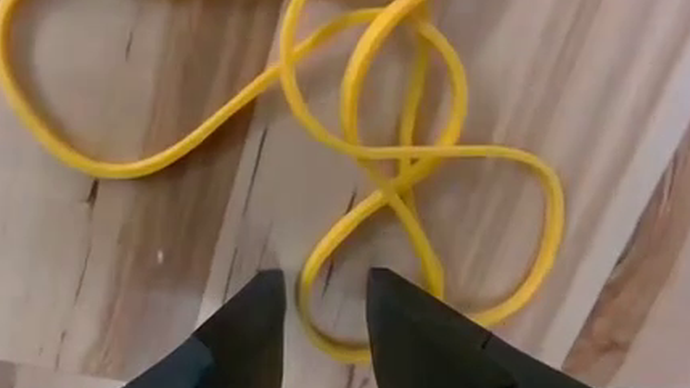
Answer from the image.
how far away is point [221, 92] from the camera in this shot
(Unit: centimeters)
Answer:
8 centimeters
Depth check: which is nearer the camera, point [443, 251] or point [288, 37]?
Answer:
Point [288, 37]
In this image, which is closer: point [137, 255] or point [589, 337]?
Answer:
Point [137, 255]
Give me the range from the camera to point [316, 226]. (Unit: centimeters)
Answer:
9 centimeters
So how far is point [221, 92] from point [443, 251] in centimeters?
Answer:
5 centimeters
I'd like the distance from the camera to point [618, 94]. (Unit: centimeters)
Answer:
10 centimeters
